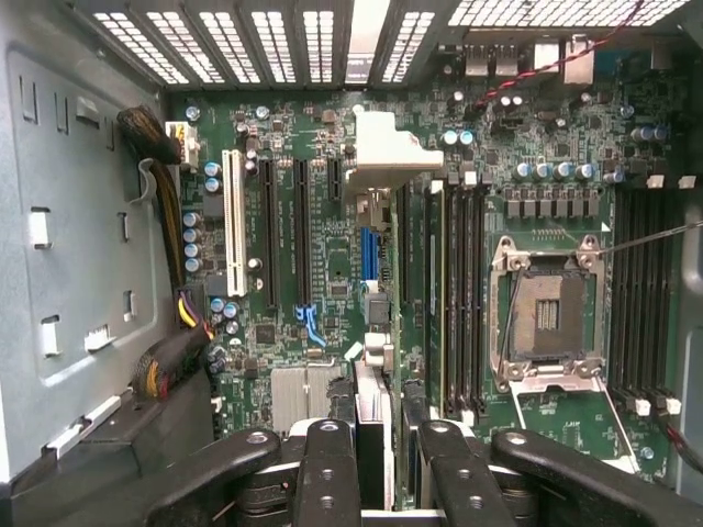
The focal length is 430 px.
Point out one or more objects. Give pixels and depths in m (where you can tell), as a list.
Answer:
- gpu [374, 407]
- open processor socket [546, 313]: 0.280 m

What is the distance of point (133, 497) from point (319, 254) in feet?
0.659

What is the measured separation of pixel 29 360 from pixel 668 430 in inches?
13.45

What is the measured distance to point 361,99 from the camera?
0.265 m

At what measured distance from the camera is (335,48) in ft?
0.674

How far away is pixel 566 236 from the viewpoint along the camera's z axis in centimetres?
27.8

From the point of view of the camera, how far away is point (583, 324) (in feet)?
0.925

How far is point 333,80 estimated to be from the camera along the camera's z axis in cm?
25.0

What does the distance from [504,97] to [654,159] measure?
0.109 metres

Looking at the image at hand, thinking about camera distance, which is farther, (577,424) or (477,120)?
(577,424)

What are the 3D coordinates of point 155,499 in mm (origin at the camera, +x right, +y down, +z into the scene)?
(-35, 42, 78)

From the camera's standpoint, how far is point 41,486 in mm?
135

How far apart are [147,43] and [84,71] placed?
31 millimetres

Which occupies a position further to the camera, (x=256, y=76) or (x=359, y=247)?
(x=359, y=247)

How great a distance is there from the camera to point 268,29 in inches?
7.14

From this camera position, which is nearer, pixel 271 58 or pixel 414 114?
pixel 271 58

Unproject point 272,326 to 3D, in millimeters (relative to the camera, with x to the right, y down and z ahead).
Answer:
(-49, 36, 273)

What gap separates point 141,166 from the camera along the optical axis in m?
0.215
